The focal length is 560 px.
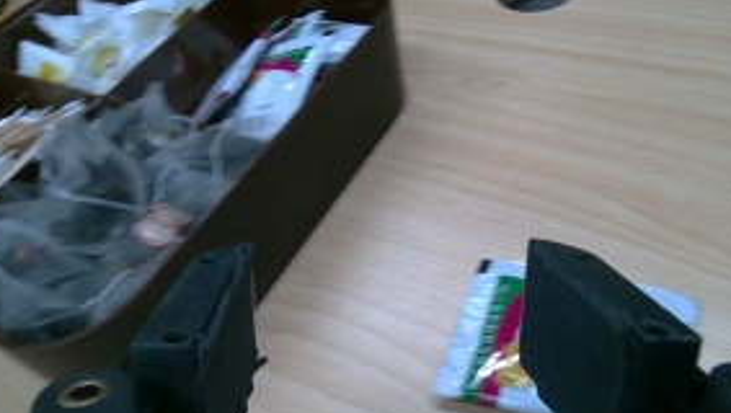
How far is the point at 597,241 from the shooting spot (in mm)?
248

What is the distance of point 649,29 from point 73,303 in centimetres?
33.5

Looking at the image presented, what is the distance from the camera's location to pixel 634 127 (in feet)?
0.946

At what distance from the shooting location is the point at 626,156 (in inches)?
10.90

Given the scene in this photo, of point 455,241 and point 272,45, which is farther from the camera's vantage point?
point 272,45

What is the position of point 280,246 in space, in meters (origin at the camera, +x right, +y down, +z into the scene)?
(-0.039, 0.019, 0.255)

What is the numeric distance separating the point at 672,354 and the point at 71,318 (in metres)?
0.197

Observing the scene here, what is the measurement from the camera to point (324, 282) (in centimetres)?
25.7

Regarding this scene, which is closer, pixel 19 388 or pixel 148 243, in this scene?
pixel 148 243

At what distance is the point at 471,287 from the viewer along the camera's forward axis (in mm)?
240

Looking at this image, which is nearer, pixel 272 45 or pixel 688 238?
pixel 688 238

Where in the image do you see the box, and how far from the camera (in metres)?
(313,179), 0.263 metres

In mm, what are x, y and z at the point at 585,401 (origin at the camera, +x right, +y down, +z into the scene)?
(31, 27, 78)

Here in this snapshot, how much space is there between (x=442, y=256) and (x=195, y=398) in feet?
0.646

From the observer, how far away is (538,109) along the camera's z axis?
1.015ft

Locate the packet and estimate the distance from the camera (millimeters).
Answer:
(486, 349), 219 millimeters

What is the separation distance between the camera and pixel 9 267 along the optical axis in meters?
0.221

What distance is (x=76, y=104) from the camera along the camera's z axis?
0.293m

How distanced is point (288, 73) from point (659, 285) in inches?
7.66
